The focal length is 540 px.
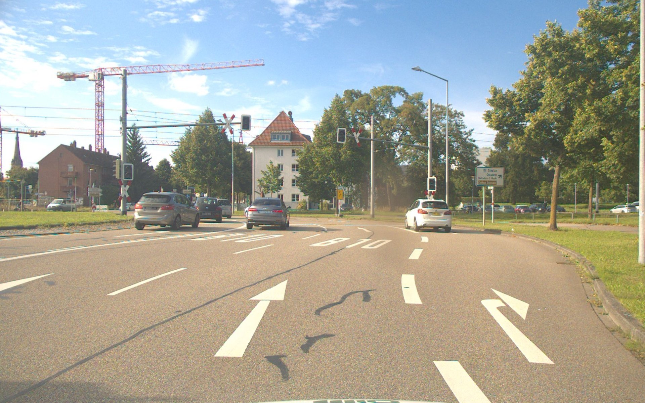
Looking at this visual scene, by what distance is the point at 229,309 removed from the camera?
7.46 meters

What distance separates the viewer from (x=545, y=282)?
10.3 meters

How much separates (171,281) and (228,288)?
1243 mm

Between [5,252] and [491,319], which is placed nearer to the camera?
[491,319]

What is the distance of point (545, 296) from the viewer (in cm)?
881

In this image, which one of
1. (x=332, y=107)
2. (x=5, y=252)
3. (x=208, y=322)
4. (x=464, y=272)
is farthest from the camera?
(x=332, y=107)

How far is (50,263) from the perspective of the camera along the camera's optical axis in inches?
463

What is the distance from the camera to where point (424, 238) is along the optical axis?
21175 mm

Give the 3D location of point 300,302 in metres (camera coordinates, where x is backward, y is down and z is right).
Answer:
(-8.01, 1.47, -0.40)

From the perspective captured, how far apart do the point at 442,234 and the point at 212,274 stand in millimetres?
16338

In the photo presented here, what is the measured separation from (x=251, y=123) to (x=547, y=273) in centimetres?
2621

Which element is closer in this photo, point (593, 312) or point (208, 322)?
point (208, 322)

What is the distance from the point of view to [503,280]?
1029 cm

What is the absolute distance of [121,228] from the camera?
2366 centimetres

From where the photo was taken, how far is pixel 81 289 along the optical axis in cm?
870

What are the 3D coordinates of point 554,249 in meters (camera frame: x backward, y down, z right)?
(-17.47, 1.56, 7.31)

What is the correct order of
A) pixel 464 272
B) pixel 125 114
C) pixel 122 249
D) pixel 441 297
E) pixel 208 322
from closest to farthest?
1. pixel 208 322
2. pixel 441 297
3. pixel 464 272
4. pixel 122 249
5. pixel 125 114

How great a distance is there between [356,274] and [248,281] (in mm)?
2323

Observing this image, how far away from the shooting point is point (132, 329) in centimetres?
626

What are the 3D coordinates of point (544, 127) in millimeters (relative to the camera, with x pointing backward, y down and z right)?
(-25365, -3147, 10116)

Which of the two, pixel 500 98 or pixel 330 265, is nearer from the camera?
pixel 330 265

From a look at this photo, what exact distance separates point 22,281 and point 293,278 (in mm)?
4750

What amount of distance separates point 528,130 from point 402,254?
13.4 m
